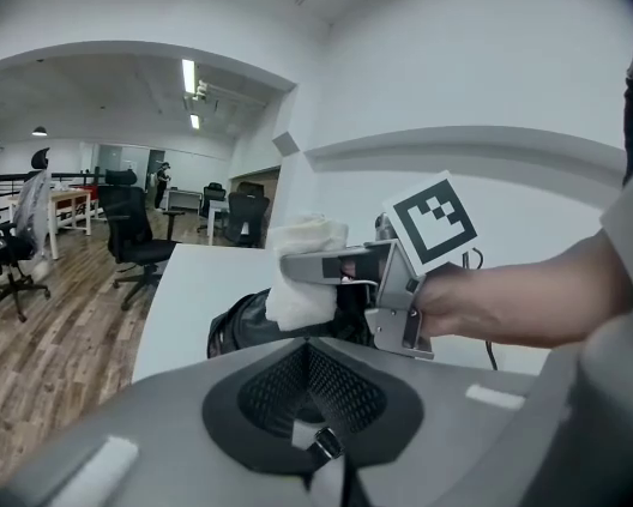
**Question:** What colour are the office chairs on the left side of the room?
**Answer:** Black

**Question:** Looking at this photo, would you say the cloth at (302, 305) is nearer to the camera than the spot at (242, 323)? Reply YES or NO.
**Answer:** YES

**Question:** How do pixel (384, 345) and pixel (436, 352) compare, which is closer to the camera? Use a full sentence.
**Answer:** When pixel (384, 345) and pixel (436, 352) are compared by distance to the camera, the closer is pixel (384, 345).

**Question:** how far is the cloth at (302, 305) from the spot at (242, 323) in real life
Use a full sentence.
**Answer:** The 3D distance between the spot at (242, 323) and the cloth at (302, 305) comes to 16.7 cm.

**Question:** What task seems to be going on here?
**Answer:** Someone is using a hand-held gripper device to handle a white cloth by a black item on a table.

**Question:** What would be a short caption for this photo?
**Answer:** Hand-held gripper at work in an office

